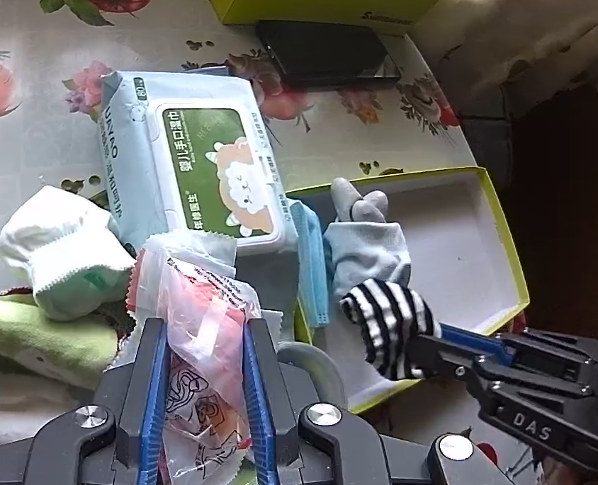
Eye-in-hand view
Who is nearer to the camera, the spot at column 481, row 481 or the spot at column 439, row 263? the spot at column 481, row 481
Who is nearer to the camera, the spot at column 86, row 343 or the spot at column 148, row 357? the spot at column 148, row 357
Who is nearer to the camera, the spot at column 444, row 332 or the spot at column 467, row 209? the spot at column 444, row 332
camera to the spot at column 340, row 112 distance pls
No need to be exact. 40 centimetres
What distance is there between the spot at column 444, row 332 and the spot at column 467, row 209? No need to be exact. 23 centimetres
